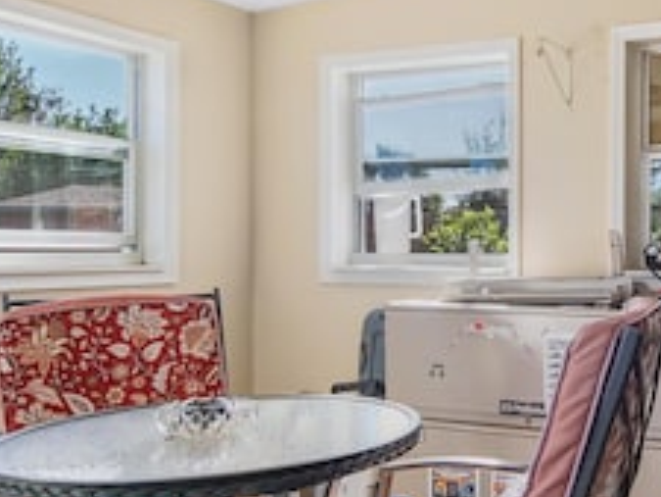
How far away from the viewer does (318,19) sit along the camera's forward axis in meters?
4.37

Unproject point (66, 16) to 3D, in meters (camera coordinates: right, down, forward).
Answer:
(-0.96, -0.89, 3.80)

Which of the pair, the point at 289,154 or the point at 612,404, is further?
the point at 289,154

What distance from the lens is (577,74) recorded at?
3526 mm

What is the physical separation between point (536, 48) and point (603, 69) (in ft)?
1.06

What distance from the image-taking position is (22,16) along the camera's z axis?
371 centimetres

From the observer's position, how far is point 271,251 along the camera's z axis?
4521 mm

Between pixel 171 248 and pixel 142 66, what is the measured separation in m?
0.82

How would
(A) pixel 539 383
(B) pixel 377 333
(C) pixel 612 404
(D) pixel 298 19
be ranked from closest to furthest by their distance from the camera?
(C) pixel 612 404 < (A) pixel 539 383 < (B) pixel 377 333 < (D) pixel 298 19

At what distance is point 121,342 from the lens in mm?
2796

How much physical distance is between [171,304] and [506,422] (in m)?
1.24

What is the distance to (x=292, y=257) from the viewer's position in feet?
14.6

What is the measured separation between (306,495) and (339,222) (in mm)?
2249

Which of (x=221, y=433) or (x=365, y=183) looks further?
(x=365, y=183)

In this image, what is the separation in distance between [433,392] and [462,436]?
206mm

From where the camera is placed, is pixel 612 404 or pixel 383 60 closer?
pixel 612 404

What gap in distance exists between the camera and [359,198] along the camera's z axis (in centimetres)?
438

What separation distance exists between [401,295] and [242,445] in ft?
7.43

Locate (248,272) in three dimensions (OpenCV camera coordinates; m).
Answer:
(-0.37, 0.12, 4.57)

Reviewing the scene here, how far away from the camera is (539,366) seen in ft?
10.3

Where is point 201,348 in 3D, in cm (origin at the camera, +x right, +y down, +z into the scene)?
(-37, 31, 289)

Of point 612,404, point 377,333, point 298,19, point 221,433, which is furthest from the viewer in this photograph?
point 298,19

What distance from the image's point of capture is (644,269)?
11.2 feet
